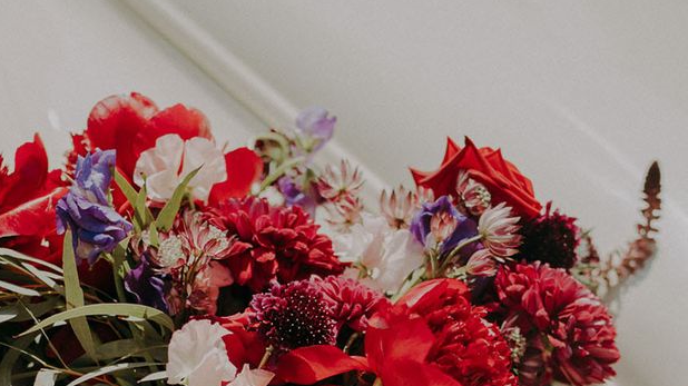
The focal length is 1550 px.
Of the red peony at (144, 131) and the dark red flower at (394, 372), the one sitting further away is the red peony.
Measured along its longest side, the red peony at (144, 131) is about 12.4 centimeters.
